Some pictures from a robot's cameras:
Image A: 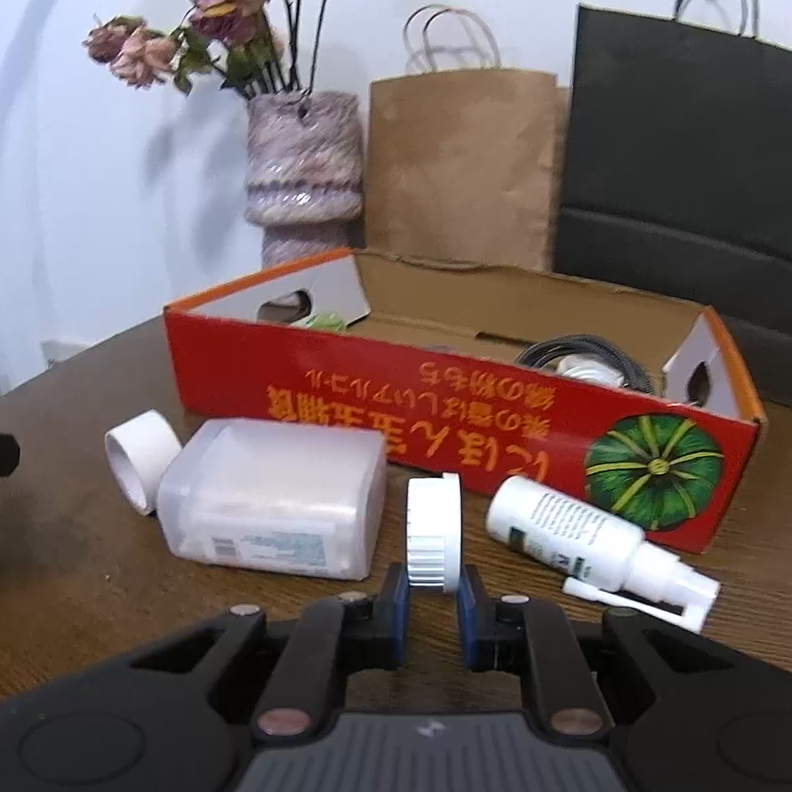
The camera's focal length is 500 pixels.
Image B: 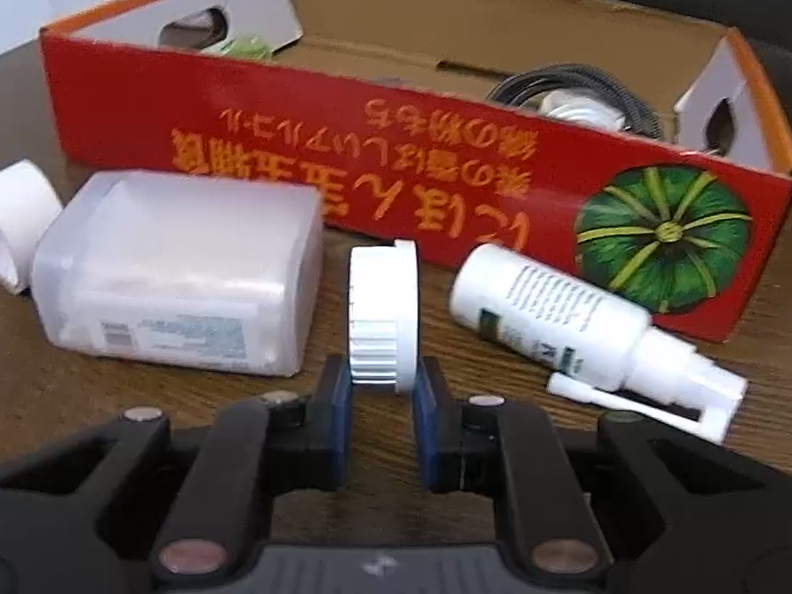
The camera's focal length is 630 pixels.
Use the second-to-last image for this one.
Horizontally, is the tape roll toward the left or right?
left
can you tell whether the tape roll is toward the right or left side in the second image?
left
